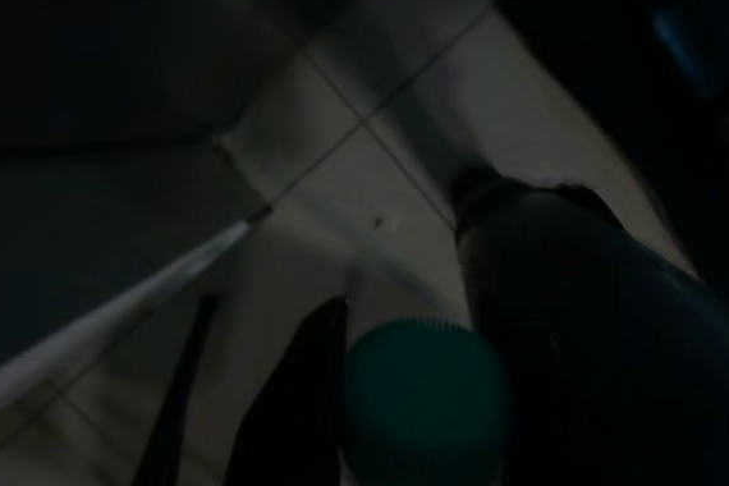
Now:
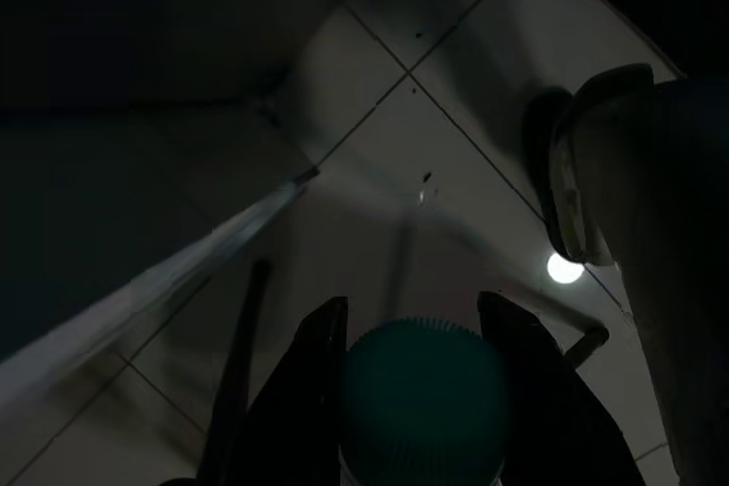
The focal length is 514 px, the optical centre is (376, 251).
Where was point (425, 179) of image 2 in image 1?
[376, 225]
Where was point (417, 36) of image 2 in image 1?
[372, 88]
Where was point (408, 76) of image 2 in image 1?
[363, 125]
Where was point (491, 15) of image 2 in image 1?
[444, 75]
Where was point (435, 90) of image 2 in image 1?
[388, 140]
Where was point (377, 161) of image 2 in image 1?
[329, 204]
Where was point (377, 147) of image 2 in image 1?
[330, 191]
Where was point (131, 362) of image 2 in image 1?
[64, 393]
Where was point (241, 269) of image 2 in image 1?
[186, 302]
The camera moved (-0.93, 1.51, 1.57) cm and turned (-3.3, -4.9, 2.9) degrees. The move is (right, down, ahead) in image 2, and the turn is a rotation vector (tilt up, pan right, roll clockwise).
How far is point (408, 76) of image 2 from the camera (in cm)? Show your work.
In image 1: (363, 125)
Lens distortion: small
With the camera's turn undone = (363, 125) rotated by (3.3, 4.9, -2.9) degrees = (400, 93)
Parallax in y = 93 - 76 = 17 px
Pixels from centre = 93 - 251 = -158 px
Depth = (focal length × move down - pixels from centre × move ahead) / parallax = (514 × 1.51 - (-158) × 1.57) / 17 = (776.14 - (-248.06)) / 17 = 1024.2 / 17 = 60.2 cm
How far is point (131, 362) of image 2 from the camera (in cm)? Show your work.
In image 1: (64, 393)
Lens distortion: small
With the camera's turn undone = (64, 393) rotated by (3.3, 4.9, -2.9) degrees = (131, 369)
Parallax in y = 369 - 362 = 7 px, too small to triangulate
Depth ≈ 74.0 cm
